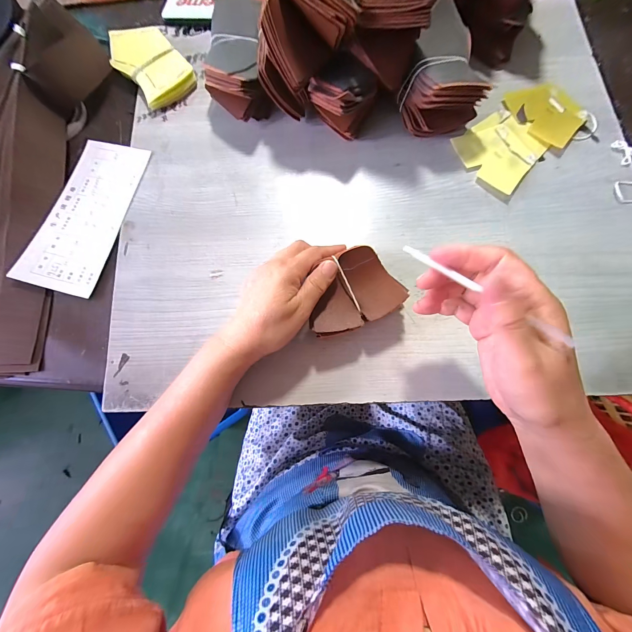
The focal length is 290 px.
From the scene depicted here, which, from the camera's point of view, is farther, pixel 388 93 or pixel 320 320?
pixel 388 93

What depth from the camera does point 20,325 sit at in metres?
0.334

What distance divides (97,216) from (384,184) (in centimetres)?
36.6

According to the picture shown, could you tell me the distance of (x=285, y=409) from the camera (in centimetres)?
49.0

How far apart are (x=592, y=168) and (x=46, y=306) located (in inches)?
27.12

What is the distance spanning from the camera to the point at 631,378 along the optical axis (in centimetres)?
29.4

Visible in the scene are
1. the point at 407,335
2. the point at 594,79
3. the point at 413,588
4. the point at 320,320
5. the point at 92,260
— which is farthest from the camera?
the point at 594,79

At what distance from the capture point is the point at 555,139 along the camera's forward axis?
0.361 metres

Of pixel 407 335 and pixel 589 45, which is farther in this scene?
pixel 589 45

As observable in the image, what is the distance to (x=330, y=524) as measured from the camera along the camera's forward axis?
24.2 cm

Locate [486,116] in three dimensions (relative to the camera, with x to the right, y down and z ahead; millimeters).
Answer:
(223, -261, 375)

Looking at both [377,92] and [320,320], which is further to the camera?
[377,92]

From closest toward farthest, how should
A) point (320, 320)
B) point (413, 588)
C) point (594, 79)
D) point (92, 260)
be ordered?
1. point (413, 588)
2. point (320, 320)
3. point (92, 260)
4. point (594, 79)

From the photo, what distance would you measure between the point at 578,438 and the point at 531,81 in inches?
18.08

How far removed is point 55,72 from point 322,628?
25.27 inches

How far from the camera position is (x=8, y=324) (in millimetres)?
336

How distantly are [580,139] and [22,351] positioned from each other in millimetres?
729

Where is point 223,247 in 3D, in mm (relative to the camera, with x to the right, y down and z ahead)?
(-112, -83, 347)

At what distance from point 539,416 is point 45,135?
603 mm

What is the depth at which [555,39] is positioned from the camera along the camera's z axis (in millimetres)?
409

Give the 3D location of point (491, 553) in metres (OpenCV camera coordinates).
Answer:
(0.127, 0.172, 0.207)

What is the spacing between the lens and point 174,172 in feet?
1.219

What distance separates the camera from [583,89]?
0.387 metres
